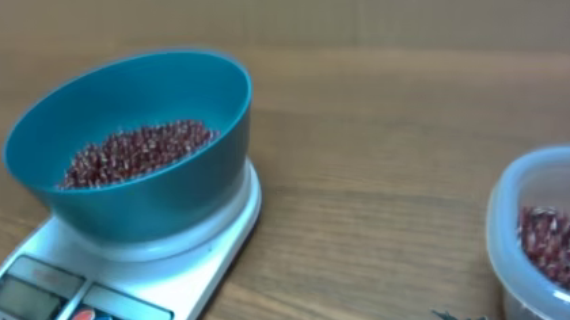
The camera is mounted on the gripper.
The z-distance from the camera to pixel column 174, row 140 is 13.4 inches.
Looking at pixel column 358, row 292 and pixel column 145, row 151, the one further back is pixel column 145, row 151.
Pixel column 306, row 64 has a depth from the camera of 21.3 inches.
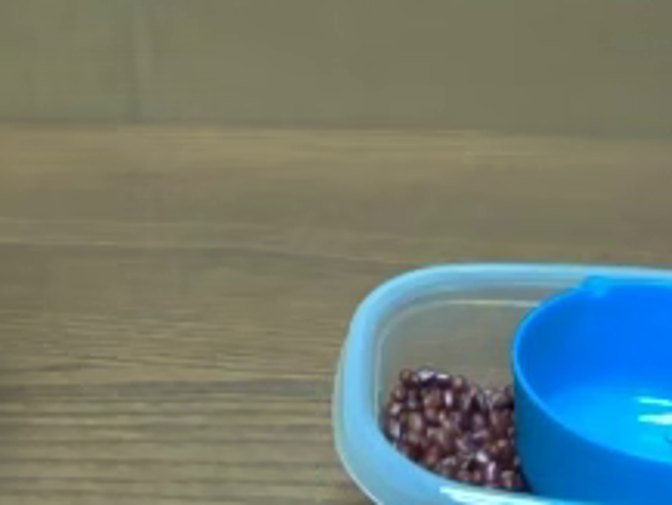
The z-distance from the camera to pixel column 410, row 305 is 13.5 inches.
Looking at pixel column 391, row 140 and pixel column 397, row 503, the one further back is pixel column 391, row 140.
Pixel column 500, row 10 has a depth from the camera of 23.3 inches.
